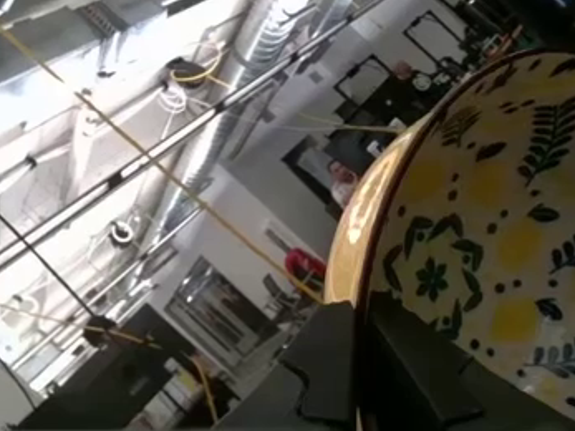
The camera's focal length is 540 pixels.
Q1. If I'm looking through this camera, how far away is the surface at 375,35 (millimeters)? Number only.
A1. 4919

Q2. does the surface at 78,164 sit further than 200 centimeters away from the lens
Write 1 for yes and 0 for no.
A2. 1

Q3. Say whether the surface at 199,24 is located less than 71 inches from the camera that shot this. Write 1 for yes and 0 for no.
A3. 0

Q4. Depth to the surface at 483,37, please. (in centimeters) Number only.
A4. 475.9

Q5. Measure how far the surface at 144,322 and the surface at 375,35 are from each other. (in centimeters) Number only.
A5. 342.0

